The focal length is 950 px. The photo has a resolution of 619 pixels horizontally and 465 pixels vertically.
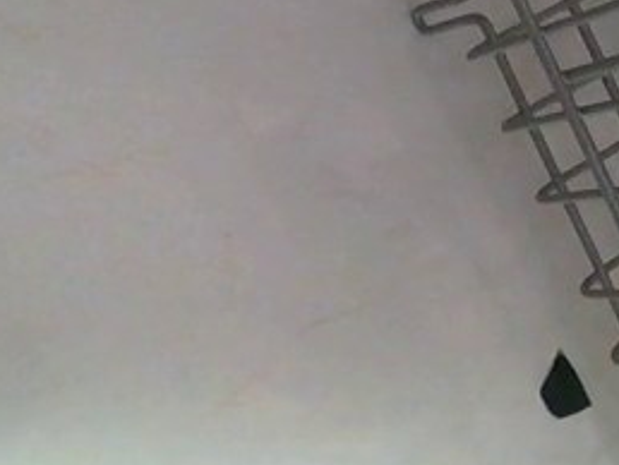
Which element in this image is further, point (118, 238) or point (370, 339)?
point (370, 339)

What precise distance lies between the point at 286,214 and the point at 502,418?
0.119 m

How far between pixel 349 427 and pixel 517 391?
0.075 meters

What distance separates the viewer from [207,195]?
0.327 meters

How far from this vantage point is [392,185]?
1.170ft

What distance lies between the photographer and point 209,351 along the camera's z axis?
32.4cm

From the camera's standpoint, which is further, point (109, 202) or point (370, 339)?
point (370, 339)

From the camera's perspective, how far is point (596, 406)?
39.1 cm

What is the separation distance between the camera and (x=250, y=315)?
0.331 meters

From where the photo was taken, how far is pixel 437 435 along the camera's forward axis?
359 millimetres

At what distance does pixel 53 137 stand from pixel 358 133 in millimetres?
110

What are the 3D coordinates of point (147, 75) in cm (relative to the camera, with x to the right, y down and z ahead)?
(-5.4, -5.3, 32.0)

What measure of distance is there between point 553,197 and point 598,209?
0.110 ft

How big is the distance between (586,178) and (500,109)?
1.93 inches

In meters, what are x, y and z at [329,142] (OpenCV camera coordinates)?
(0.008, -0.033, 0.347)

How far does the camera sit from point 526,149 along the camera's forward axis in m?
0.385

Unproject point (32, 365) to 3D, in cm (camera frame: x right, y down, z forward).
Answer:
(-8.4, 4.0, 30.0)

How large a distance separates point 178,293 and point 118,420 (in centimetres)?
4.4

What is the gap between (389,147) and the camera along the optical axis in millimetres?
357

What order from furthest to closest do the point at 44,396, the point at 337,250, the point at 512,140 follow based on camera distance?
the point at 512,140 → the point at 337,250 → the point at 44,396

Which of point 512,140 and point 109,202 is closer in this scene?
point 109,202

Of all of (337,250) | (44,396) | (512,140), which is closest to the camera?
(44,396)

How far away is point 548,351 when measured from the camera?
383mm
